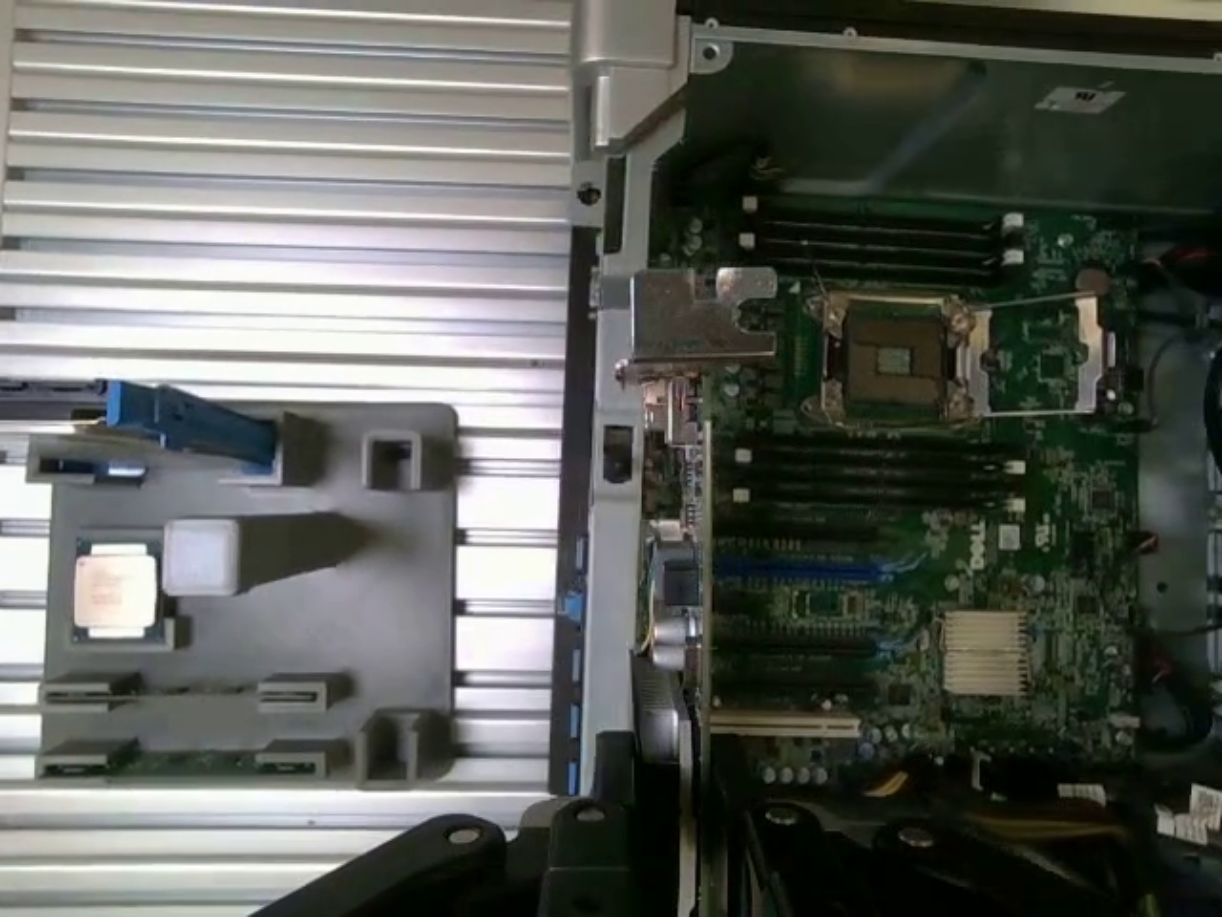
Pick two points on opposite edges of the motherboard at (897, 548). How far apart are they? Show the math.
Actual size ≈ 30.9 cm
Opposite edges: (897, 203), (897, 761)
Size in the image = 761 − 203 = 558 px
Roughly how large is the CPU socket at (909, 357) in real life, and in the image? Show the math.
Actual size ≈ 7.6 cm
Opposite edges: (823, 357), (959, 357)
Size in the image = 959 − 823 = 136 px
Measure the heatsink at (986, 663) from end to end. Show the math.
Actual size ≈ 4.5 cm
Opposite edges: (986, 612), (986, 696)
Size in the image = 696 − 612 = 84 px
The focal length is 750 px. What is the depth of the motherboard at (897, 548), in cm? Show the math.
Distance from the camera = focal length × actual size / size in the image = 750 × 30.9 / 558 = 41.5 cm
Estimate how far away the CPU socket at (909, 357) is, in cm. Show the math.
Distance from the camera = focal length × actual size / size in the image = 750 × 7.6 / 136 = 41.9 cm
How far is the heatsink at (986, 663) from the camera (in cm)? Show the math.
Distance from the camera = focal length × actual size / size in the image = 750 × 4.5 / 84 = 40.2 cm
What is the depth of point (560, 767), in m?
0.403
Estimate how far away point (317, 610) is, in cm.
41.1
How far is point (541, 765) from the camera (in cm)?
41.5
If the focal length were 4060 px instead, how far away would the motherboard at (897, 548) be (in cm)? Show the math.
Distance from the camera = focal length × actual size / size in the image = 4060 × 30.9 / 558 = 224.8 cm
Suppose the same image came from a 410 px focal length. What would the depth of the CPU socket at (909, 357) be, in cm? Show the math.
Distance from the camera = focal length × actual size / size in the image = 410 × 7.6 / 136 = 22.9 cm
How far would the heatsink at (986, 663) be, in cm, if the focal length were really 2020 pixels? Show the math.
Distance from the camera = focal length × actual size / size in the image = 2020 × 4.5 / 84 = 108.2 cm
